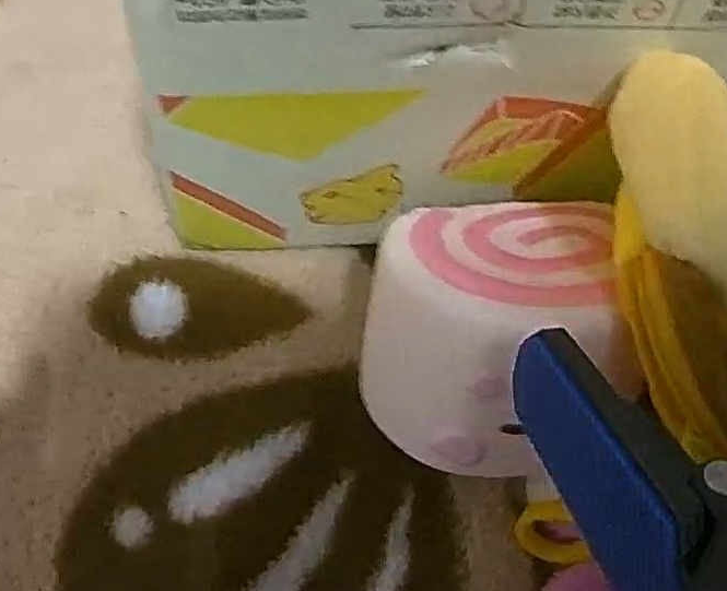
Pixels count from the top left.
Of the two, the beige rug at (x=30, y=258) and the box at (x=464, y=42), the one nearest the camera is the box.
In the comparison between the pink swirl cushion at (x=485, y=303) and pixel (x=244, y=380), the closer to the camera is the pink swirl cushion at (x=485, y=303).
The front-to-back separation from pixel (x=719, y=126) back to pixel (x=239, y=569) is 4.4 centimeters.
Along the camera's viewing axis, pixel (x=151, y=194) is 21.0 centimeters out.
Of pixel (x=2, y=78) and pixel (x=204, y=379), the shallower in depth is pixel (x=204, y=379).
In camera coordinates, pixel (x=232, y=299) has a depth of 19.7 centimeters.
